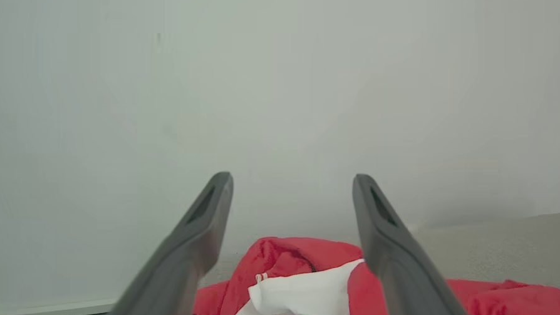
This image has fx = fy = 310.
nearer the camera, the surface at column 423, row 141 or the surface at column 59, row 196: surface at column 59, row 196
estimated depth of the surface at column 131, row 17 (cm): 46.8
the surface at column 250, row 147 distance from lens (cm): 59.2
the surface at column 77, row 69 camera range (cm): 47.7
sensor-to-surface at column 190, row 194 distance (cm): 60.1
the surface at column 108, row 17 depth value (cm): 46.1
